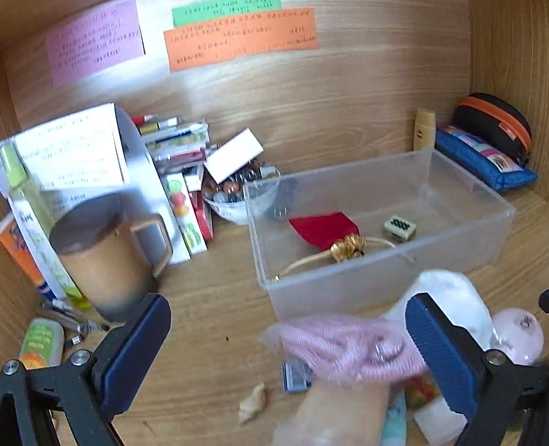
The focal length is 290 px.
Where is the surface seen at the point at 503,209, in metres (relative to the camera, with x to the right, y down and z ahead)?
(0.234, -0.012, 0.228)

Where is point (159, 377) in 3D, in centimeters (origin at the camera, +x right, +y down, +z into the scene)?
(-10.7, 14.2, 22.4)

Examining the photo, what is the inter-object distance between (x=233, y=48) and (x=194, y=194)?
0.669ft

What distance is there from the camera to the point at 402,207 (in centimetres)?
37.2

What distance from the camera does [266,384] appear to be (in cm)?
21.2

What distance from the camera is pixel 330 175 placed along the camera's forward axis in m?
0.340

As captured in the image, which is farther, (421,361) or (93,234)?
(93,234)

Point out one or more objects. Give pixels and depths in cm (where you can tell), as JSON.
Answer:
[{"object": "clear bin", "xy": [496, 212]}, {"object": "tan cup", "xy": [336, 424], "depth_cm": 12.4}, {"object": "red pouch", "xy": [322, 226], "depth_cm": 33.2}, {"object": "small tile", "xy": [399, 227], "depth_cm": 31.4}]

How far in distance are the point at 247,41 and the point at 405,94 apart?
0.276m

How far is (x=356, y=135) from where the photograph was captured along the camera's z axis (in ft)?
1.466

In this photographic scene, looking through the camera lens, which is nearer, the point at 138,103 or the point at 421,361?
the point at 421,361

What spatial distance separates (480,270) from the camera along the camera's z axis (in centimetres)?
26.0

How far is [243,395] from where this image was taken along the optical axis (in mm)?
205

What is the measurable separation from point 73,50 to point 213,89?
0.722 feet

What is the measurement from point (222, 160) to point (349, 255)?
0.188 meters

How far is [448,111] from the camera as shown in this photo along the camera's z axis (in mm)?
449

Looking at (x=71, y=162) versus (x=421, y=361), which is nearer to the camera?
(x=421, y=361)

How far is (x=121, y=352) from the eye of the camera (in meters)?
0.071
